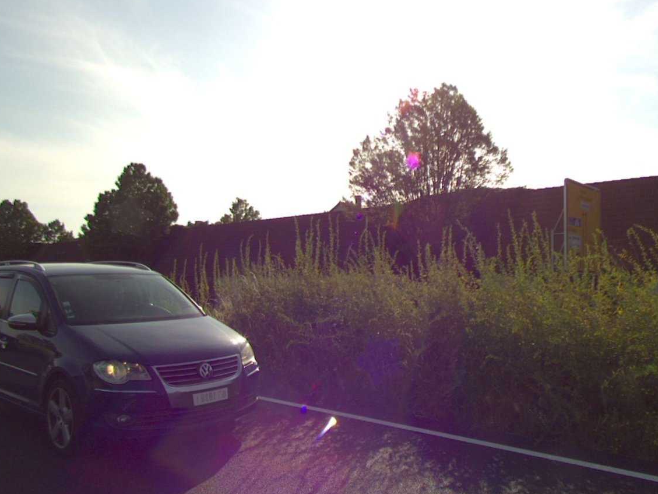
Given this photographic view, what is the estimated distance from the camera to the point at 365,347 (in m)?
7.64

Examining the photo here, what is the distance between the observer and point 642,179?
2540 centimetres

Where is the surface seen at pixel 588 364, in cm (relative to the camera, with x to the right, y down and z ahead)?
(251, 110, 553)

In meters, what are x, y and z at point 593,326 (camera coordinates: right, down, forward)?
(2.58, 0.75, 5.62)

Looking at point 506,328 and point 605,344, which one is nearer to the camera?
point 605,344

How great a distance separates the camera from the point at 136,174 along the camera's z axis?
49619mm

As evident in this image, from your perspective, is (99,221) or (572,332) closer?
(572,332)

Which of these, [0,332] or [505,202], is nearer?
[0,332]

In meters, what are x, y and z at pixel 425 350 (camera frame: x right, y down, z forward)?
(1.12, 1.17, 6.75)

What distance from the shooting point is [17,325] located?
618 centimetres

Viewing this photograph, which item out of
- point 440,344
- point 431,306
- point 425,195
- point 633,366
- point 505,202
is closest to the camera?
point 633,366

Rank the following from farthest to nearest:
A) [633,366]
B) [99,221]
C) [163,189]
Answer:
1. [163,189]
2. [99,221]
3. [633,366]

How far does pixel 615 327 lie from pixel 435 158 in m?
23.3

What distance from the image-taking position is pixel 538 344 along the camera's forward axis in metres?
5.79

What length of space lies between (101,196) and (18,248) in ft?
86.6

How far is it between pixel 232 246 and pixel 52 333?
3734 cm

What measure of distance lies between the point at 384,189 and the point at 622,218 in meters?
10.4

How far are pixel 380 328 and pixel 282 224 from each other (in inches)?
1338

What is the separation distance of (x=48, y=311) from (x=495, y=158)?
24123 mm

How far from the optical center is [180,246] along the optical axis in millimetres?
48262

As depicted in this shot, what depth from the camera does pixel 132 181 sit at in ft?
161

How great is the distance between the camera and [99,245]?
4646 centimetres

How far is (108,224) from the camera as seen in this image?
4586 centimetres
